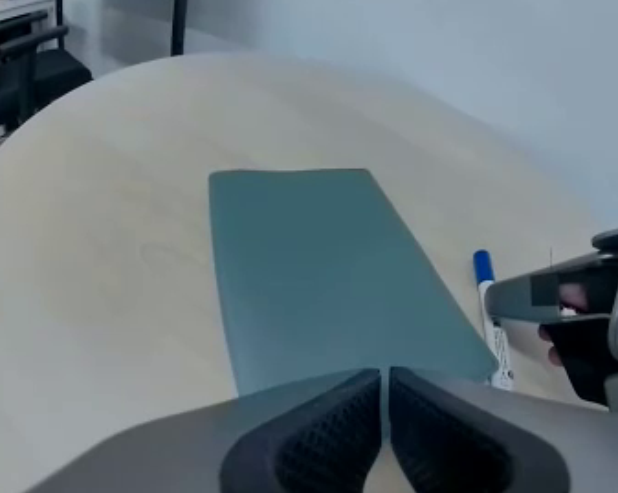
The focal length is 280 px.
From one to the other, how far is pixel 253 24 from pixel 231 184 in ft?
3.378

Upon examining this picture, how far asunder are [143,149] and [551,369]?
1.456 ft

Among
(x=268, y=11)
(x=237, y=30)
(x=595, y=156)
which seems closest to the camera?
(x=595, y=156)

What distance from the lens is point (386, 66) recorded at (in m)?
0.744

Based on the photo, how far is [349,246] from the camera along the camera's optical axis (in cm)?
22.5

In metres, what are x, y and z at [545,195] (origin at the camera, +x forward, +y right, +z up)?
(0.406, 0.453, 0.101)

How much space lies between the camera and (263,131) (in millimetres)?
336

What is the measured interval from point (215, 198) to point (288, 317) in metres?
0.126

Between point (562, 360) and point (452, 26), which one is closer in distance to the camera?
point (562, 360)

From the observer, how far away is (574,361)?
0.395 feet

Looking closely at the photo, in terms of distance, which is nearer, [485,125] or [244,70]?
[244,70]

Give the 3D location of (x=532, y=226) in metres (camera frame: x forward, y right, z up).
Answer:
(0.310, 0.315, 0.027)

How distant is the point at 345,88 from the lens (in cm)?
53.0

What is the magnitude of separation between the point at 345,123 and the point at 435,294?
0.304 m

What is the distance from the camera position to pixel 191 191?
0.802 feet

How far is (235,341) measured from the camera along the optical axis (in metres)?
0.163

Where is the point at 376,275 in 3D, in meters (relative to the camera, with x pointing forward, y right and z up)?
(0.207, 0.051, -0.023)

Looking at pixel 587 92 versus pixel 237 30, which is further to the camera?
pixel 237 30

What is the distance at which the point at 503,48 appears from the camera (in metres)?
0.522

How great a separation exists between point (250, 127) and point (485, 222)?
0.314 m

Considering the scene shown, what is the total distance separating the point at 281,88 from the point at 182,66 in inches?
7.78

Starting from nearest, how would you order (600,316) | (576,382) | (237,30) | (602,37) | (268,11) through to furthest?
(600,316), (576,382), (602,37), (268,11), (237,30)

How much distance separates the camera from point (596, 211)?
568mm
